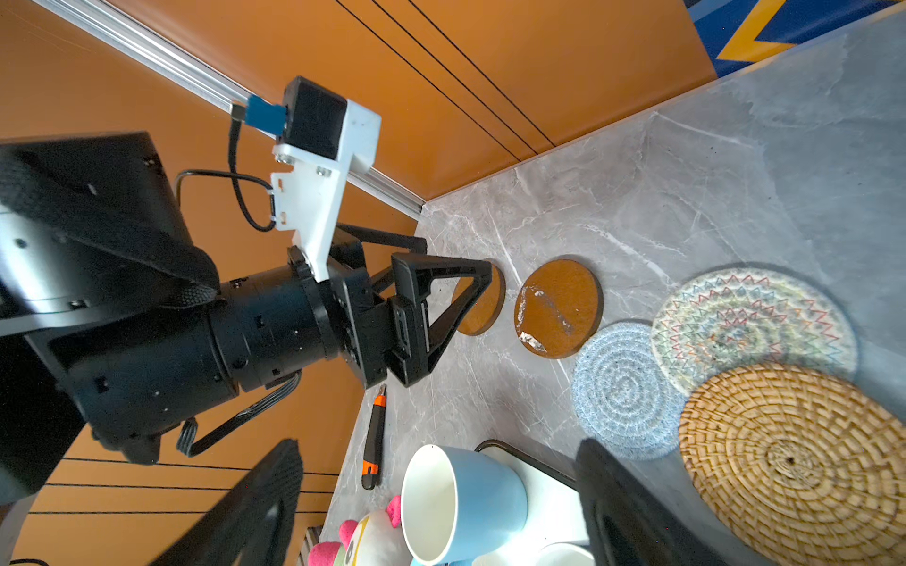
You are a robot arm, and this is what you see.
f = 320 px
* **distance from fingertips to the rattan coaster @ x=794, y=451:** 24 cm
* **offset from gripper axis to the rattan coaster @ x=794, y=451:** 21 cm right, then 9 cm down
